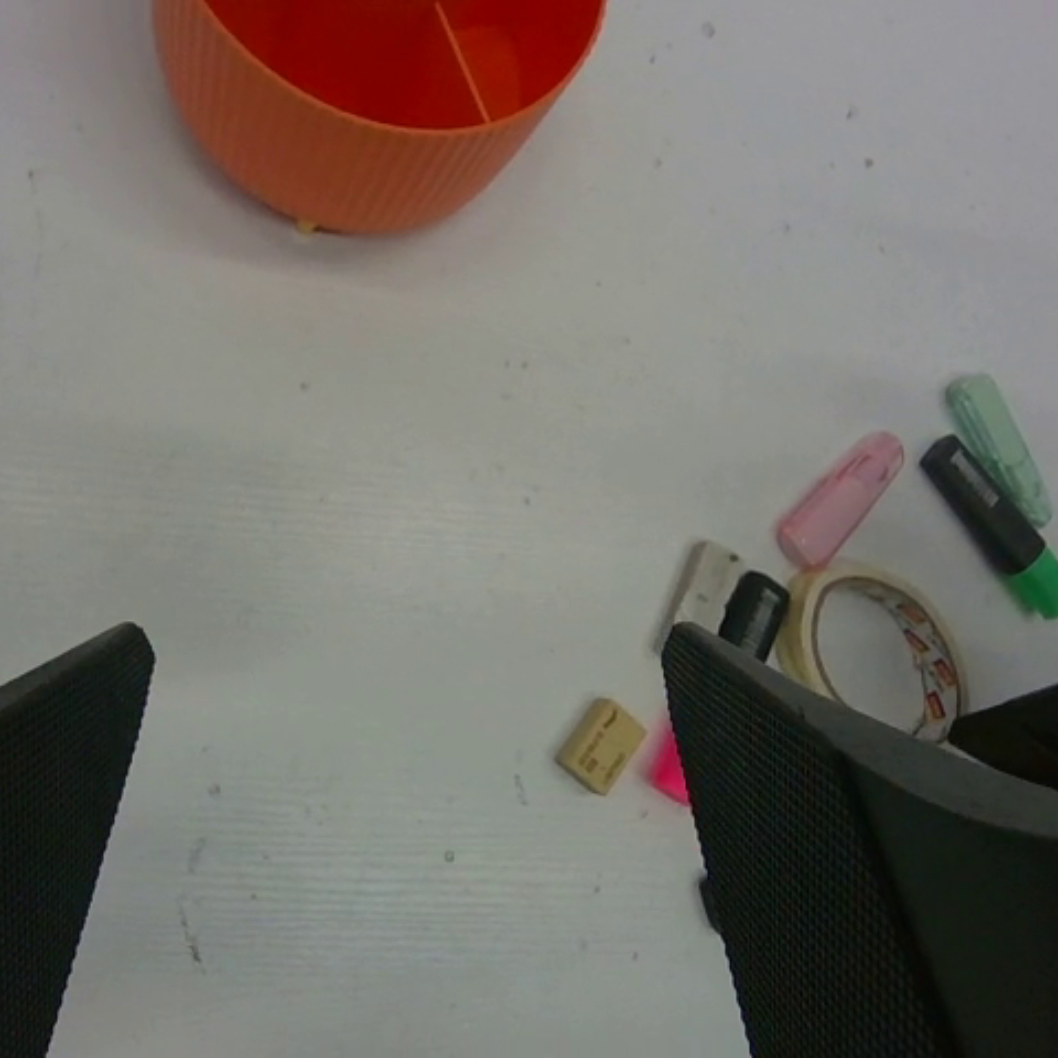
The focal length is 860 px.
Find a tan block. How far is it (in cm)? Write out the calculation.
Location: (609, 737)
Edge pixels: (578, 779), (625, 710)
Span in pixels = √((625 − 578)² + (779 − 710)²) = 83 px
Real span ≈ 3.4 cm
Distance from the camera = focal length × real span ÷ span in pixels = 860 × 3.4 ÷ 83 = 35.2 cm
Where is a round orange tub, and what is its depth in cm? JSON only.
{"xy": [309, 131], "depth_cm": 26.5}
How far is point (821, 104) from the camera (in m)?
0.438
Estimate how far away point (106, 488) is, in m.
0.308
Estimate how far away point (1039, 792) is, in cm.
7.7
